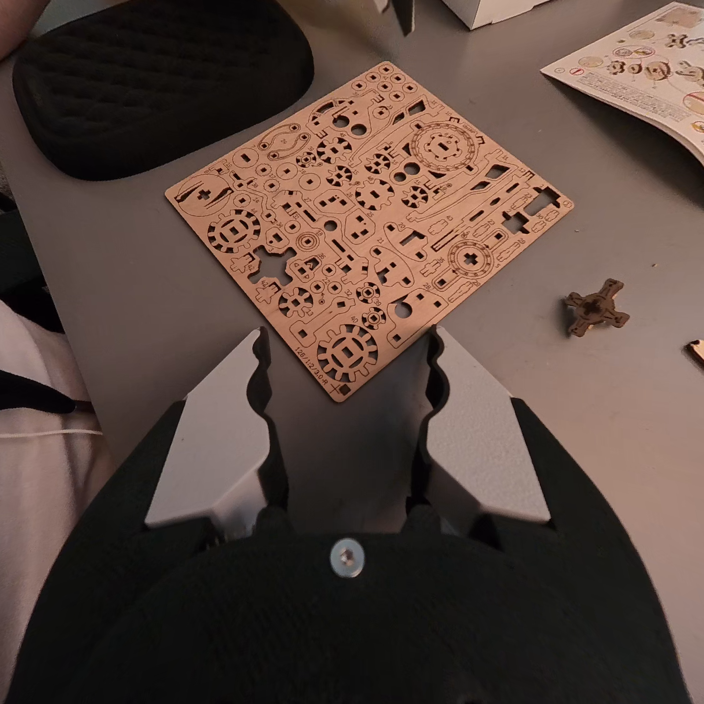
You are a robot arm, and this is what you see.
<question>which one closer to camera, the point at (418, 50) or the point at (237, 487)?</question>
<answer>the point at (237, 487)</answer>
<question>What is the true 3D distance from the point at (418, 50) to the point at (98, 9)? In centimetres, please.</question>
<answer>approx. 25.1 cm</answer>
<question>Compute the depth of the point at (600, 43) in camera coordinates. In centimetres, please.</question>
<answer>approx. 21.5 cm</answer>
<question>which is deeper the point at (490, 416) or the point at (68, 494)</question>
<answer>the point at (68, 494)</answer>
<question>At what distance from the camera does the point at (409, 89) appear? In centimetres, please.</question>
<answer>approx. 20.1 cm</answer>
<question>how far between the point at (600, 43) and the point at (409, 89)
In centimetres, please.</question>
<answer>approx. 14.9 cm</answer>
